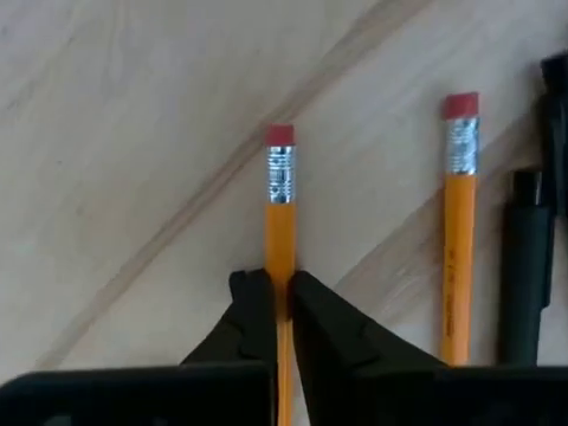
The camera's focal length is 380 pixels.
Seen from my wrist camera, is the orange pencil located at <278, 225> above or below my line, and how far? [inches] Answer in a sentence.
For the arm to point straight at the orange pencil located at <278, 225>, its up/down shift in the gripper's own frame is 0.8 inches up.
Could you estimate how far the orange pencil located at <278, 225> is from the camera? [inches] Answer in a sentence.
By my estimate, the orange pencil located at <278, 225> is 3.7 inches from the camera.
